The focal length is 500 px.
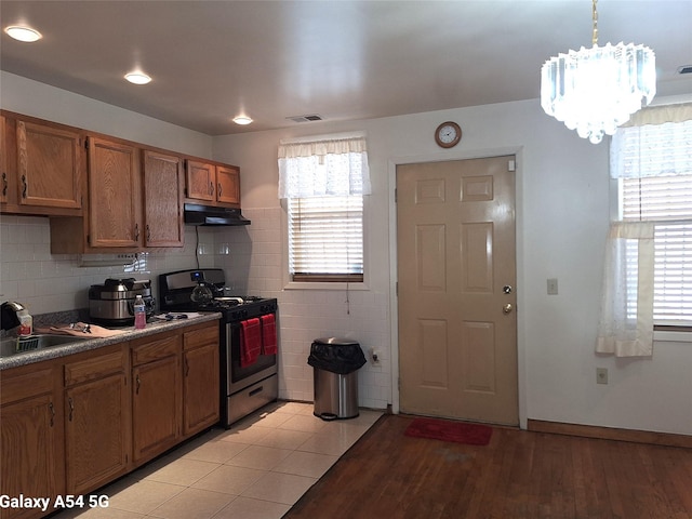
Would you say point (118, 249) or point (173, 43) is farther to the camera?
point (118, 249)

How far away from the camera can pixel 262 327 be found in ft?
13.9

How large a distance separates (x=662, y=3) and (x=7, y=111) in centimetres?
329

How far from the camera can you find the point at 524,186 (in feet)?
12.3

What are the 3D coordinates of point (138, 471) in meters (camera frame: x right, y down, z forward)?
(-1.32, 1.35, 3.16)

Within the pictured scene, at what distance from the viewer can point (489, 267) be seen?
12.7 ft

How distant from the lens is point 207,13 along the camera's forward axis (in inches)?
90.1

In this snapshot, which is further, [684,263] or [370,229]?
[370,229]

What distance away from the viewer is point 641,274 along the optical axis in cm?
343

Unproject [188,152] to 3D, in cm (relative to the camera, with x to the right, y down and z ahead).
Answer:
(-143, -97, 450)

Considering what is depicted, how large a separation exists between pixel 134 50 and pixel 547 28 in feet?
7.13

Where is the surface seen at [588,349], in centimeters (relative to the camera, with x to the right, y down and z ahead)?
(177, 66, 362)

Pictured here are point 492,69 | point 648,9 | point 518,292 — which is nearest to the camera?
point 648,9

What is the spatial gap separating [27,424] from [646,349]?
376 centimetres

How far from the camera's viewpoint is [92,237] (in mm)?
3141

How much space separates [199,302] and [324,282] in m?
1.08

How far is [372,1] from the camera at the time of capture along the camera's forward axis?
220cm

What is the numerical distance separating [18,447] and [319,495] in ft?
5.10

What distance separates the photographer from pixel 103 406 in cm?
285

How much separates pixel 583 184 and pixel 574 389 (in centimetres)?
151

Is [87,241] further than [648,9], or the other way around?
[87,241]

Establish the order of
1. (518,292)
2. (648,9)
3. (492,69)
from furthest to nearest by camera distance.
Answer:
(518,292) → (492,69) → (648,9)

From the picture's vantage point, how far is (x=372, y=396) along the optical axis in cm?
427
